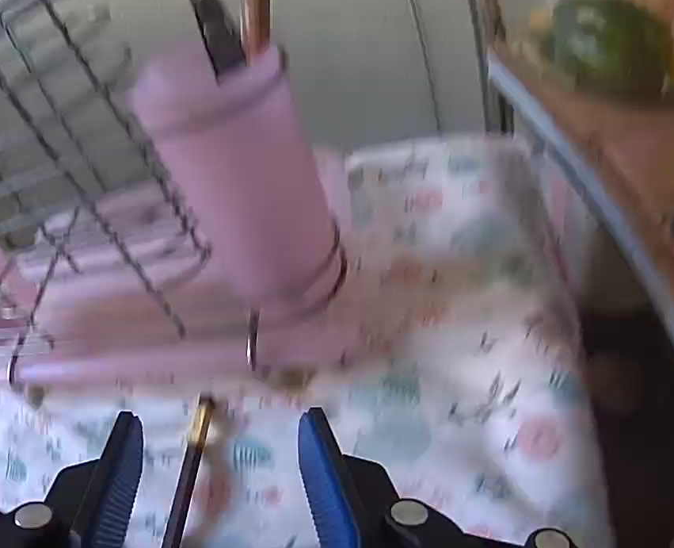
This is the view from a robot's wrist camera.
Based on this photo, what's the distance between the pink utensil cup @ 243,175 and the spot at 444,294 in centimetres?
roughly 14.1 centimeters
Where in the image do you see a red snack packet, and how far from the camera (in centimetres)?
I can't find the red snack packet in this picture.
